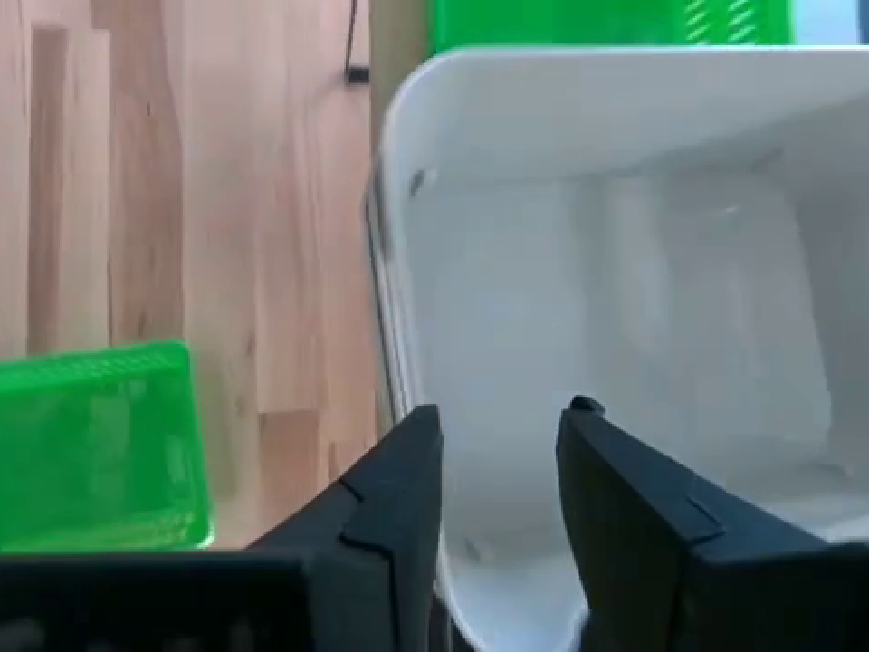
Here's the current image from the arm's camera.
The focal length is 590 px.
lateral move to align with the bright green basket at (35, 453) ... Left 25 cm
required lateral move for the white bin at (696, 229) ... Right
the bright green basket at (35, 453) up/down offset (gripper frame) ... Down 14 cm
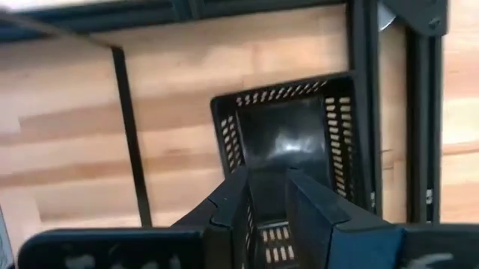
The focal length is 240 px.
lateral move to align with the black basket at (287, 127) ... Right 3 cm
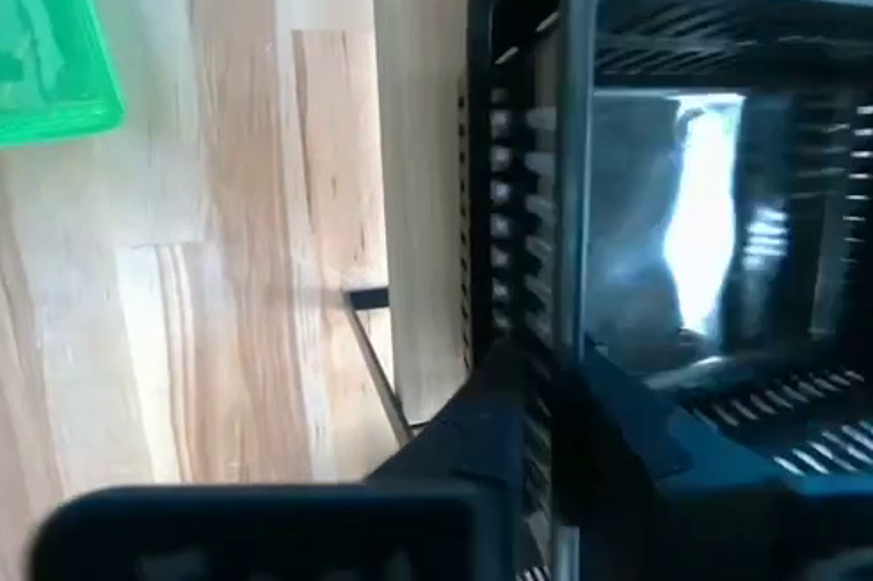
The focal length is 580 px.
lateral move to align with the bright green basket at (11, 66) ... Left 21 cm
